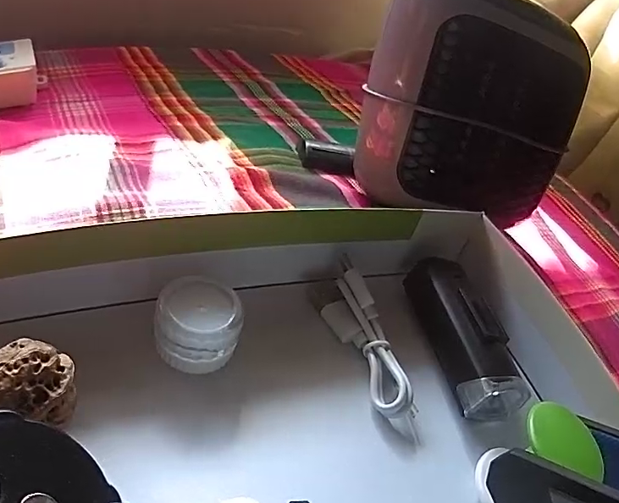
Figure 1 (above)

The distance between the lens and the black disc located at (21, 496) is 9 centimetres.
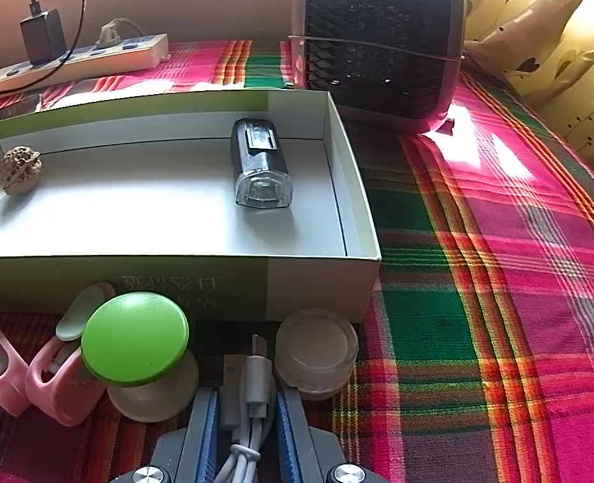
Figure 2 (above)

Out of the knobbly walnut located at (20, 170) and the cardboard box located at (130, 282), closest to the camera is the cardboard box.
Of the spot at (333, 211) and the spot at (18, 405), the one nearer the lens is the spot at (18, 405).
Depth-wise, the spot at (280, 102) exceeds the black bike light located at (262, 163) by 4 centimetres.
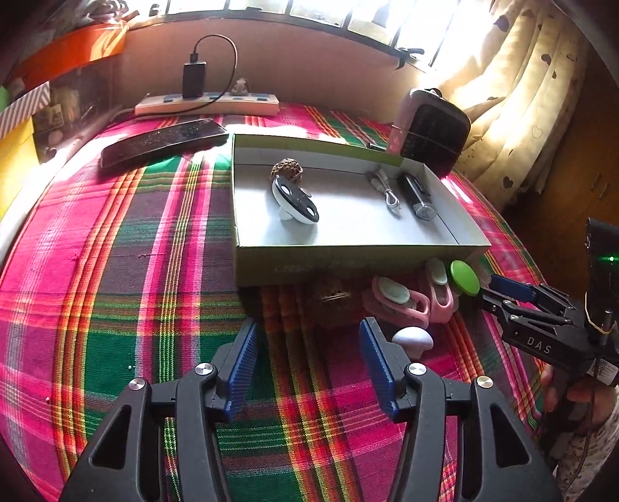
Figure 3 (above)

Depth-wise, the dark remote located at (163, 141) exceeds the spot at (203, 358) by 10 centimetres.
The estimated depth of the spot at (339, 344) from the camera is 13 centimetres.
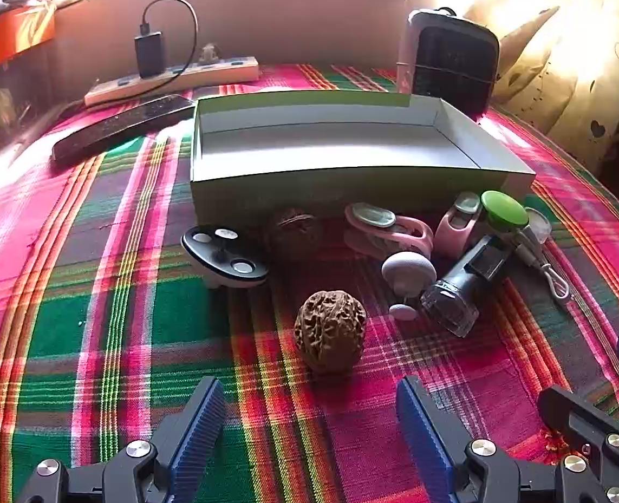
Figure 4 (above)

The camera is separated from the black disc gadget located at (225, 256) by 14 centimetres.
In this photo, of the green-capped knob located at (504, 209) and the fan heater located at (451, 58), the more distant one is the fan heater.
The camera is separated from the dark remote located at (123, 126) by 28 centimetres.
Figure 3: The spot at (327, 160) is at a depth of 24 centimetres.
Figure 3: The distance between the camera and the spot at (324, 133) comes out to 34 centimetres.
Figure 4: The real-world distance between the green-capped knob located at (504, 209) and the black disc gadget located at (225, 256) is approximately 16 centimetres.
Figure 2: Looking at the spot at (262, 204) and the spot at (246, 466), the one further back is the spot at (262, 204).
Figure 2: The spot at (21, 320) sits 14 centimetres from the camera.
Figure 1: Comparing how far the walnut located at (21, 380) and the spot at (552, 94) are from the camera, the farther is the spot at (552, 94).
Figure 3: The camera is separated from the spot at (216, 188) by 19 centimetres.
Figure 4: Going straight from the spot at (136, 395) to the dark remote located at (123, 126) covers 27 centimetres.
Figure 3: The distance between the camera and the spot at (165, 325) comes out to 11 centimetres.
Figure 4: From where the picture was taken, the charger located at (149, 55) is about 37 centimetres away.
